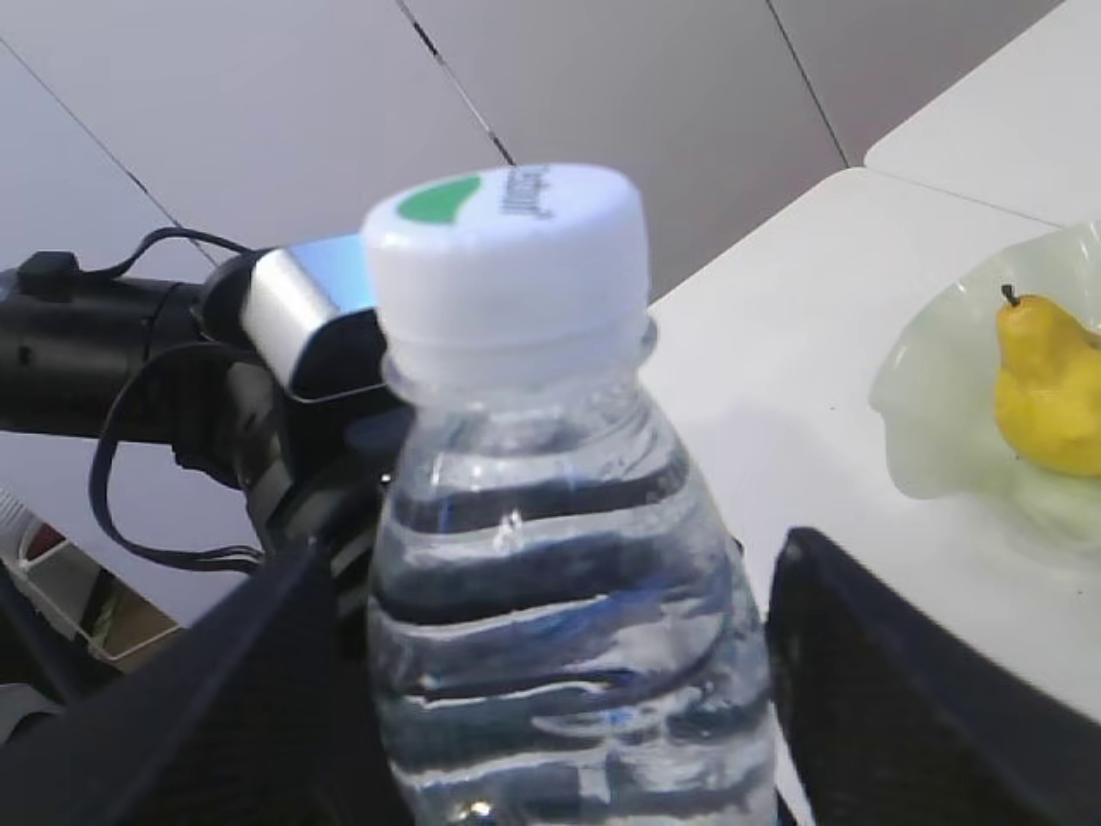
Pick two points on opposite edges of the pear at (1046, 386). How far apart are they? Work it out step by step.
Physical size ≈ 8.7 cm
Opposite edges: (1046, 296), (1046, 470)
Size in the image = 470 − 296 = 174 px
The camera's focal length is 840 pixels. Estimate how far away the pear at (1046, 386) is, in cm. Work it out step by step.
Distance from the camera = focal length × physical size / size in the image = 840 × 8.7 / 174 = 42.0 cm
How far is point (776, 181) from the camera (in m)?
1.263
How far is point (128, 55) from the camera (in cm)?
97.2
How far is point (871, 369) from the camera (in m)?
0.574
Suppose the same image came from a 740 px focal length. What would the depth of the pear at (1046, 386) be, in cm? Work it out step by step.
Distance from the camera = focal length × physical size / size in the image = 740 × 8.7 / 174 = 37.0 cm
